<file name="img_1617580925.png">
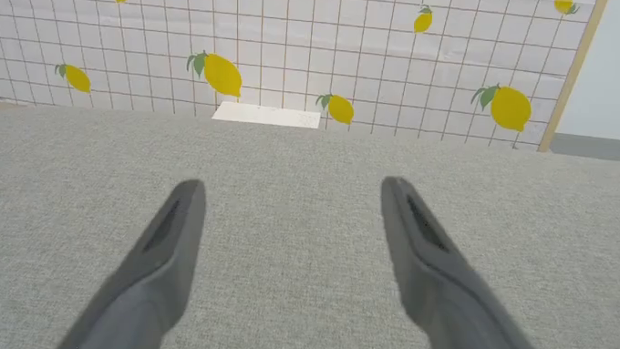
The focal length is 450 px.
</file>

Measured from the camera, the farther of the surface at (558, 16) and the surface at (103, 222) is the surface at (558, 16).
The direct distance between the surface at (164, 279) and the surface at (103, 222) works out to 22.5 centimeters.
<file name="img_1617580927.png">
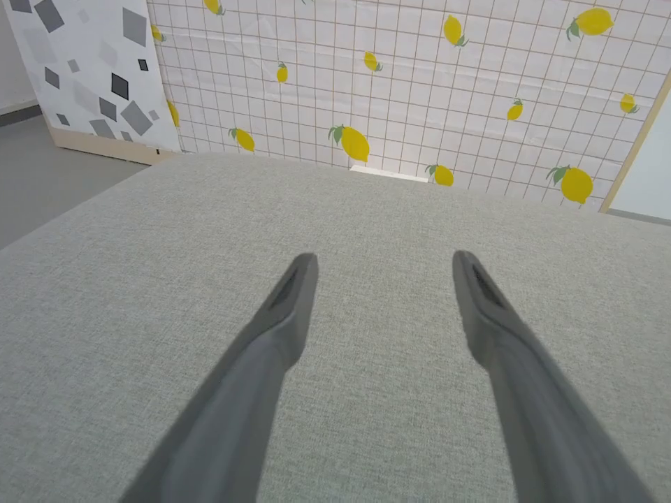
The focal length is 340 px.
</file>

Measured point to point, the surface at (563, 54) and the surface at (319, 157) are 59.7 centimeters apart.
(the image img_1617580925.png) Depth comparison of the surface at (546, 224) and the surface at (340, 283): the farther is the surface at (546, 224).
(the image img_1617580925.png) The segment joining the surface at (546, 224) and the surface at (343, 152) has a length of 15.7 centimeters.
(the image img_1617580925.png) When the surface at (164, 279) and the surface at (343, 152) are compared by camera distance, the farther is the surface at (343, 152).
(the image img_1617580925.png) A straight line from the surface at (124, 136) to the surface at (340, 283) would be 23.8 centimeters long.
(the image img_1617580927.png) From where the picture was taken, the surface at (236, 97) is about 90.6 centimeters away.
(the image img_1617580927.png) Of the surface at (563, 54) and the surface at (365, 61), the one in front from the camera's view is the surface at (563, 54).
